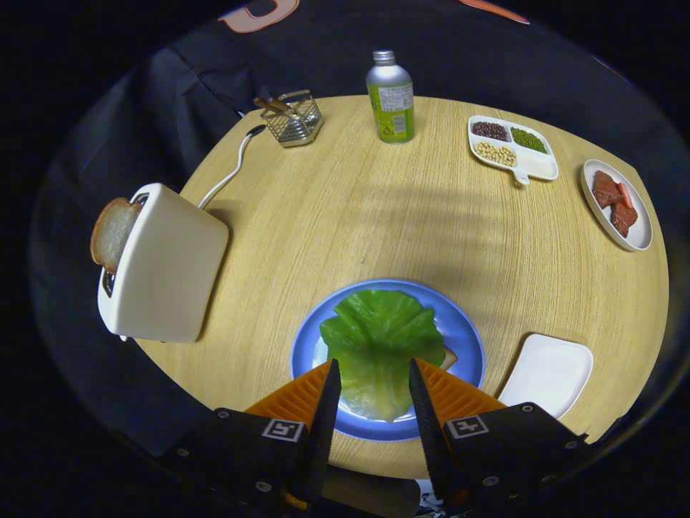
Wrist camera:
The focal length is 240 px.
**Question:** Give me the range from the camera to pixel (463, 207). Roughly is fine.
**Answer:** 27 cm.

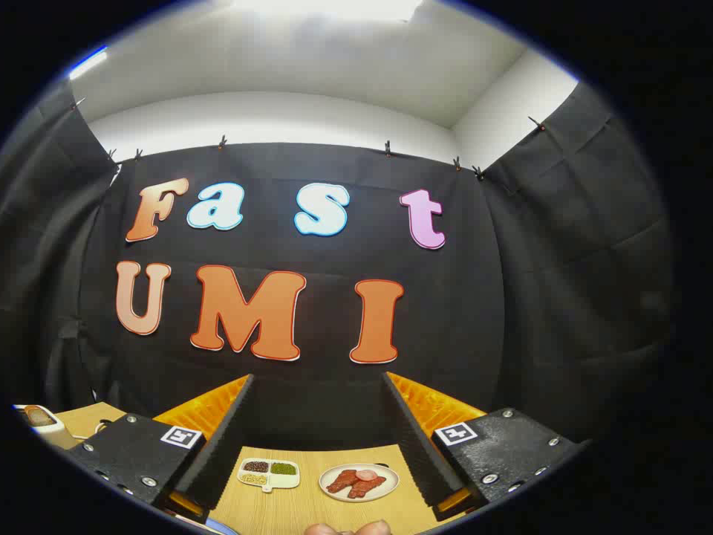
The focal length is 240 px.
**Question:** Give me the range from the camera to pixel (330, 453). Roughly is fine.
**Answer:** 56 cm.

